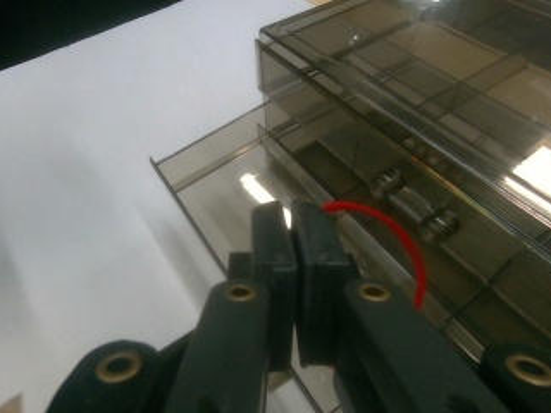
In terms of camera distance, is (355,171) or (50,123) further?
(50,123)

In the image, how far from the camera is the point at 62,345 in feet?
0.654

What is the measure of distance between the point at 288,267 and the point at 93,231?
0.683 feet

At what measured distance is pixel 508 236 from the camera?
125mm

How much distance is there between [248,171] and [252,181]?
0.034ft

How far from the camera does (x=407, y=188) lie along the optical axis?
14.7cm

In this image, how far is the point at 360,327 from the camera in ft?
0.210

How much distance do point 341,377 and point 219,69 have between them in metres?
0.329

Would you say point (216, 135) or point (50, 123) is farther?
point (50, 123)

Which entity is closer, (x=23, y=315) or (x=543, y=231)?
(x=543, y=231)

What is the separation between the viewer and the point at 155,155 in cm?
28.6

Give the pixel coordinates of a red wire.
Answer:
(410, 246)

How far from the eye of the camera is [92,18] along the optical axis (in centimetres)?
44.5

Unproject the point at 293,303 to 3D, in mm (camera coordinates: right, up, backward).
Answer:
(4, -20, -78)

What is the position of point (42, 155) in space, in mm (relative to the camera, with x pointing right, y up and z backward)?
(-189, 41, -289)

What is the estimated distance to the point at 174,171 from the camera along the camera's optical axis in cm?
20.7

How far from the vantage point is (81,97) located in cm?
33.4

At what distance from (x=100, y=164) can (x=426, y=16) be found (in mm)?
247
